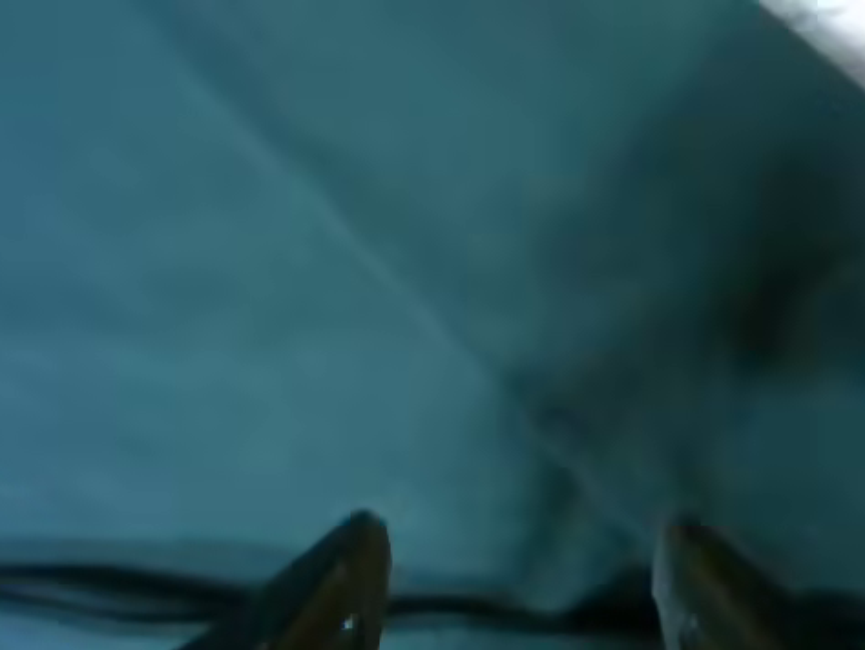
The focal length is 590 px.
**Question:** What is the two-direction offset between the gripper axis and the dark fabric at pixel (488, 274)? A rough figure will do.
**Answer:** Shift 1 centimetre left and 3 centimetres up.

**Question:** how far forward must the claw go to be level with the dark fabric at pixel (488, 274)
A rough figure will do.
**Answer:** 5 centimetres or so.

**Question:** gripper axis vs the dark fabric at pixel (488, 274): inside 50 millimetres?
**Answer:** yes

